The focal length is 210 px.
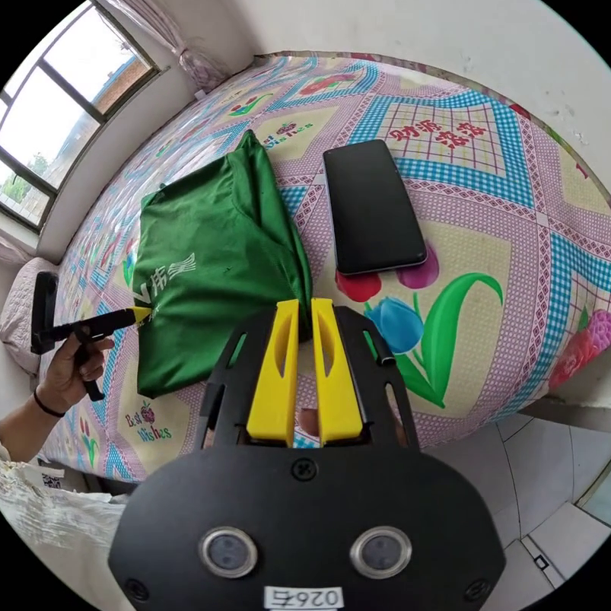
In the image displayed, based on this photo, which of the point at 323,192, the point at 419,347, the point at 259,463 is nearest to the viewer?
the point at 259,463

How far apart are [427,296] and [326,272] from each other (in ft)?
0.377

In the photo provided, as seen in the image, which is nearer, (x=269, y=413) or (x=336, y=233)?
(x=269, y=413)

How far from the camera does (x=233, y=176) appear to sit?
0.329m

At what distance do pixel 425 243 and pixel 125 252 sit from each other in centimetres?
78.2

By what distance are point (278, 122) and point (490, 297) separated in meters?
0.544

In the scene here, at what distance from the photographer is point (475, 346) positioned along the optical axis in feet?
0.569

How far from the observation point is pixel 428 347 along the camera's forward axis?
0.189m

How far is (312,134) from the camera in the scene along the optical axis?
33.5 centimetres

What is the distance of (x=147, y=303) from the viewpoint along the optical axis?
0.331 metres

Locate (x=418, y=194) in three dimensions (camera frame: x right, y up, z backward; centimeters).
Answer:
(14.3, 14.3, -23.1)

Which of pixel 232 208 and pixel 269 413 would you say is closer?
pixel 269 413

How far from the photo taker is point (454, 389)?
17.2 cm

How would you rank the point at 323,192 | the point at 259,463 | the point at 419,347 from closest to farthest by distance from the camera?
1. the point at 259,463
2. the point at 419,347
3. the point at 323,192

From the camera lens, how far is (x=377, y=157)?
0.830ft

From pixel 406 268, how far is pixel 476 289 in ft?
0.268

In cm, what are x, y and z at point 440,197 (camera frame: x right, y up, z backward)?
(17.0, 13.7, -21.9)

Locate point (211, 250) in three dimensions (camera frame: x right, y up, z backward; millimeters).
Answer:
(-142, 83, -302)

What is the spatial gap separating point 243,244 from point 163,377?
239 millimetres

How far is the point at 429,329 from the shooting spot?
0.632ft

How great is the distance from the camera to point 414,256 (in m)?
0.203

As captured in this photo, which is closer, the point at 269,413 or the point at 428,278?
the point at 269,413

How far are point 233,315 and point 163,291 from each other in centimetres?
16.3
